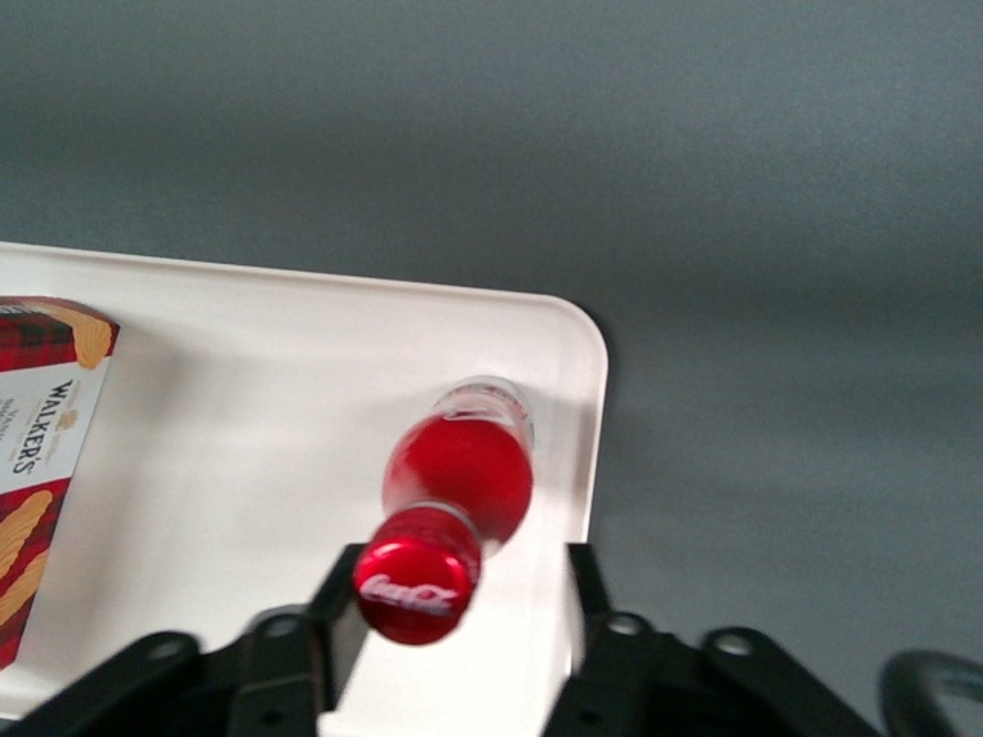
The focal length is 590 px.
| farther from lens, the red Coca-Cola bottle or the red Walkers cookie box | red Walkers cookie box |
